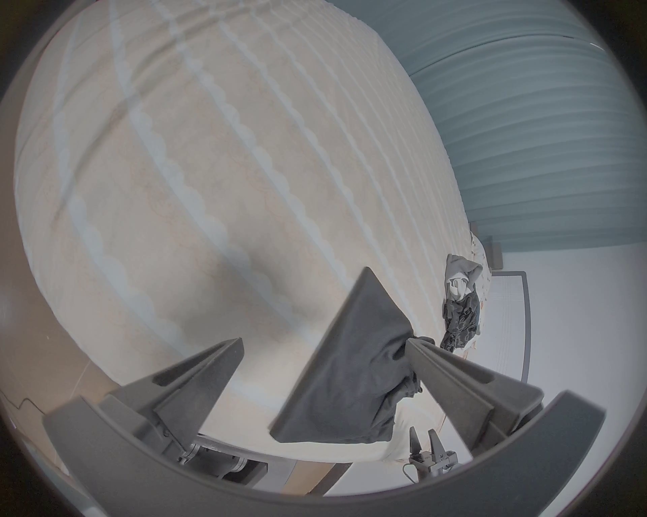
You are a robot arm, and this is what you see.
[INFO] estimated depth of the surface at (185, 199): 10.7 centimetres.
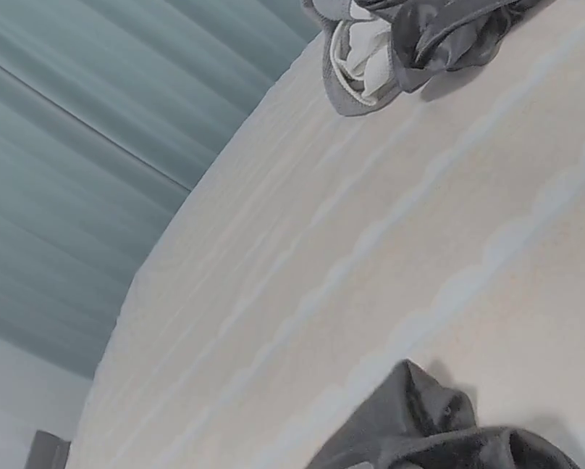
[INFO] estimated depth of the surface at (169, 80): 142.3 centimetres.
